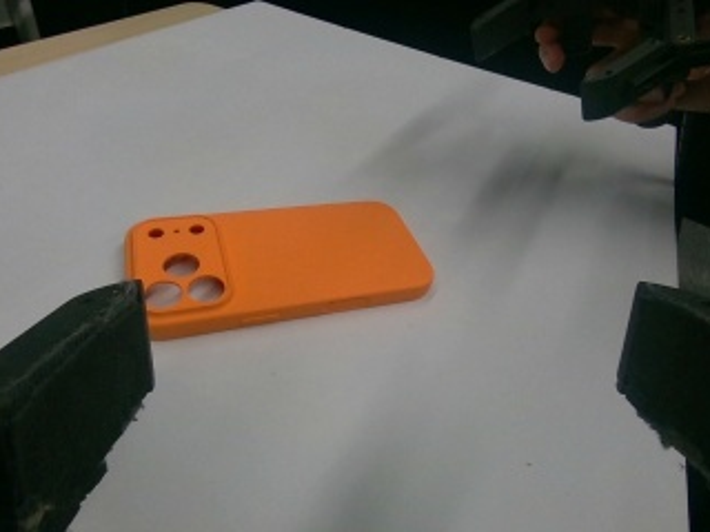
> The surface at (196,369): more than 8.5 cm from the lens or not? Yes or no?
yes
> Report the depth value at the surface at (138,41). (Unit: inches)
17.7 in
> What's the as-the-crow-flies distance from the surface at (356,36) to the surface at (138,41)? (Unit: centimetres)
23.1 cm
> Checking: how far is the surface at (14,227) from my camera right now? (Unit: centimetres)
24.9 cm
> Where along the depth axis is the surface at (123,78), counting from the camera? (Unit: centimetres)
38.9 cm
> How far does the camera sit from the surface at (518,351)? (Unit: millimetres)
243 mm
